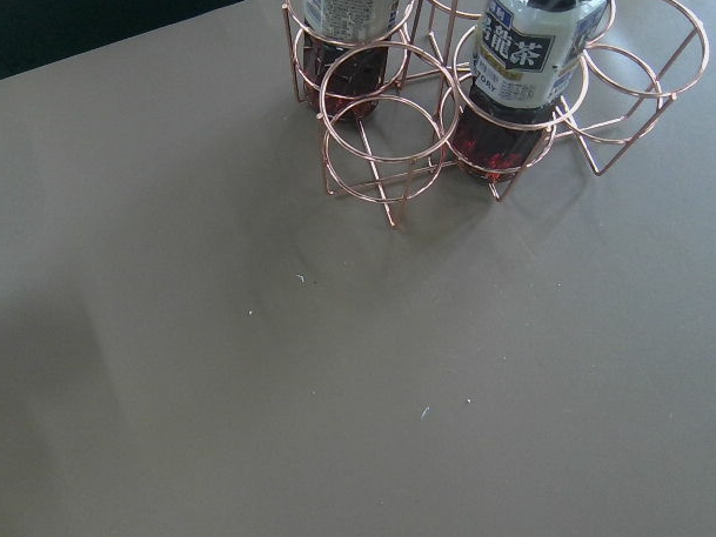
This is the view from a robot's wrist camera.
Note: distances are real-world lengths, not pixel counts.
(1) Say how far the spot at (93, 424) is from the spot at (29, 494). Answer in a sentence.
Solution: Taking depth into account, the spot at (93, 424) and the spot at (29, 494) are 5.9 cm apart.
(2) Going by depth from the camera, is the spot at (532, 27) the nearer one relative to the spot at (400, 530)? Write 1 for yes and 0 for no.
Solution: 1
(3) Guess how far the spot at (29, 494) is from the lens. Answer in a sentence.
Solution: The camera sees the spot at (29, 494) at a depth of 37.3 cm.
